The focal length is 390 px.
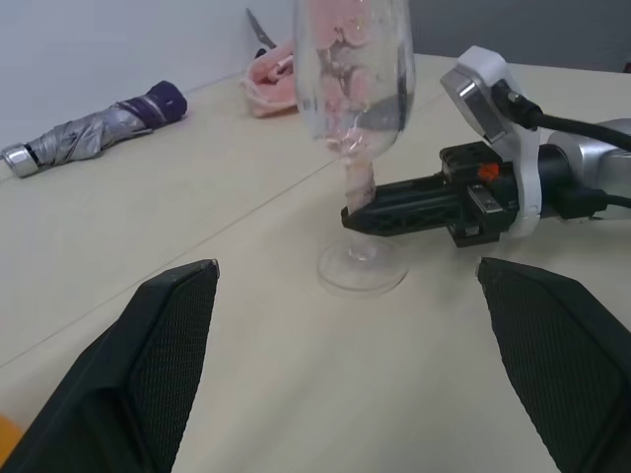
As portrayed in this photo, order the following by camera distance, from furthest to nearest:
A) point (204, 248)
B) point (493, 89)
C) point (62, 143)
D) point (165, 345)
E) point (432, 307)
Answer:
1. point (62, 143)
2. point (204, 248)
3. point (432, 307)
4. point (493, 89)
5. point (165, 345)

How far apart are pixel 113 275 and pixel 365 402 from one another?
0.217m

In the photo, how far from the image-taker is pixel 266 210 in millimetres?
356

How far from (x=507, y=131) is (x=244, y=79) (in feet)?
1.631

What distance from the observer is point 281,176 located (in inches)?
15.89

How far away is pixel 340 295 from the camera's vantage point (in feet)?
0.863

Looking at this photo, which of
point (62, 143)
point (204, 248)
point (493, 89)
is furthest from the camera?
point (62, 143)

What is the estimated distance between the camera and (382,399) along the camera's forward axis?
202 mm

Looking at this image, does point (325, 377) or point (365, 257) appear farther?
point (365, 257)

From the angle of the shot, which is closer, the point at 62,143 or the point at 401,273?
the point at 401,273

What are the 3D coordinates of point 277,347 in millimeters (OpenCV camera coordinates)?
(-23, 66, 234)

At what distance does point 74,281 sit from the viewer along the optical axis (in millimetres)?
300

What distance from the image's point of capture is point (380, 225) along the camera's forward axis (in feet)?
0.781

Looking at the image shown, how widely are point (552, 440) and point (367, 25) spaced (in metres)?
0.174

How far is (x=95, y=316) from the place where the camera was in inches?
10.54

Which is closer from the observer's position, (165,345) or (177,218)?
(165,345)

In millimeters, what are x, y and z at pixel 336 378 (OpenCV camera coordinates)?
(11, 78, 214)

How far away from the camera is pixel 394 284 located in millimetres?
266

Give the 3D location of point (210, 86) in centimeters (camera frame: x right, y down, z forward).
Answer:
(-19.0, -27.2, 69.4)

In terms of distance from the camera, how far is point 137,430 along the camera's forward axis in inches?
2.38

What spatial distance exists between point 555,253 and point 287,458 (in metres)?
0.223

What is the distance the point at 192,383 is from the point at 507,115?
0.187 metres

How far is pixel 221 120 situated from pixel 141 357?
534 millimetres
